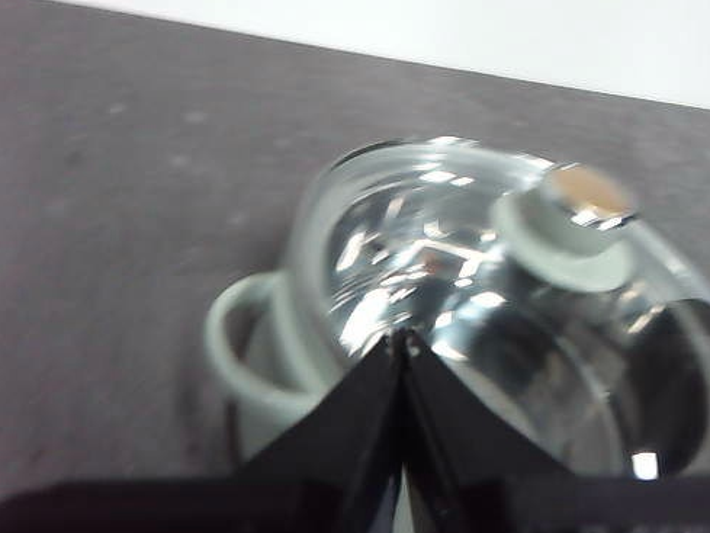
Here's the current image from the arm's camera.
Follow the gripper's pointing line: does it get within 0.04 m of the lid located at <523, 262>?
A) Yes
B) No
B)
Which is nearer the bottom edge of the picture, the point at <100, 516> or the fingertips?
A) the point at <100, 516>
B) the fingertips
A)
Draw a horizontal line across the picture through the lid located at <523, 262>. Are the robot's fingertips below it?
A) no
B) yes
B)
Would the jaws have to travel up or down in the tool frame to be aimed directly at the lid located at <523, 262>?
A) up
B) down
B)
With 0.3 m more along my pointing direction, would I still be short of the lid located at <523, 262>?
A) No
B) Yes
A)
